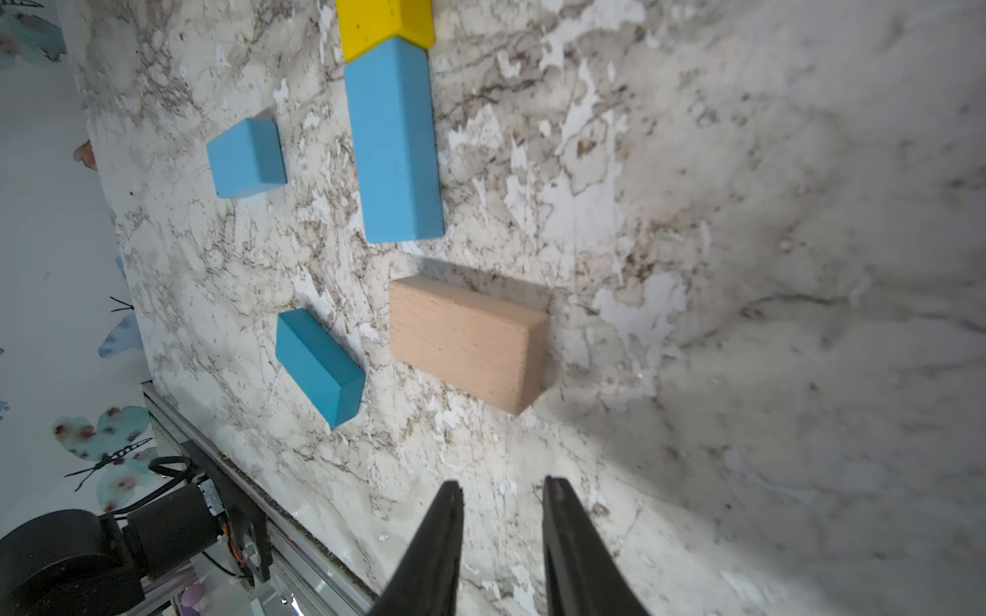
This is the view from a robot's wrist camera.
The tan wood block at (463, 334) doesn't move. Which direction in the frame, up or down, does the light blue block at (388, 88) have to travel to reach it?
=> down
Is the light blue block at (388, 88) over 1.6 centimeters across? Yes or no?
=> yes
